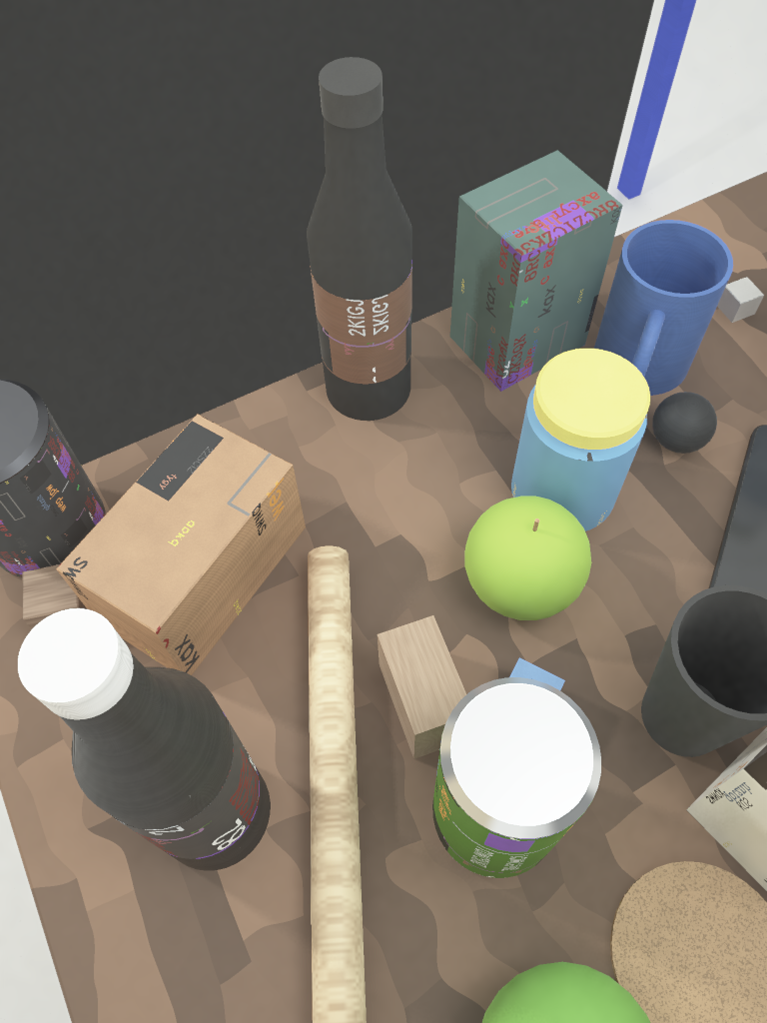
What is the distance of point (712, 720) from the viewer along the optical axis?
393 mm

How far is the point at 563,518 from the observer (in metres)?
0.472

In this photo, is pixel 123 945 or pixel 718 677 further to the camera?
pixel 718 677

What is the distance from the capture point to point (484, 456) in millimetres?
569

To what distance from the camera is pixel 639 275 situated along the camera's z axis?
1.902 ft

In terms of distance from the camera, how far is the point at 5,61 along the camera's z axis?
66.8 centimetres

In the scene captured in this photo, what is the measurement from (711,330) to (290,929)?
1.591 feet

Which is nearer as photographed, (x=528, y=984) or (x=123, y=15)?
(x=528, y=984)

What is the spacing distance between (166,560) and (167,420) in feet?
2.189

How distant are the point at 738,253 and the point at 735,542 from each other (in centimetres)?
26.5

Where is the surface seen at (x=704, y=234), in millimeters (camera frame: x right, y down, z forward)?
(203, -175, 540)

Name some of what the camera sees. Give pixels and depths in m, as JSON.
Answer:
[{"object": "block", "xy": [419, 681], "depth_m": 0.442}, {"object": "mug", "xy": [660, 312], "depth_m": 0.522}]

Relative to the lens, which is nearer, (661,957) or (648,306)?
(661,957)

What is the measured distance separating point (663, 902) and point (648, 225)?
39.6 centimetres

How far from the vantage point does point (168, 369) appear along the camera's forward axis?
101.4 centimetres

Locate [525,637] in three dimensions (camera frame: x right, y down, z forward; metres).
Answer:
(0.084, 0.075, 0.503)

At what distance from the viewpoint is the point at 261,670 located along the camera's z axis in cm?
49.6

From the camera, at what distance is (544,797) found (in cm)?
33.9
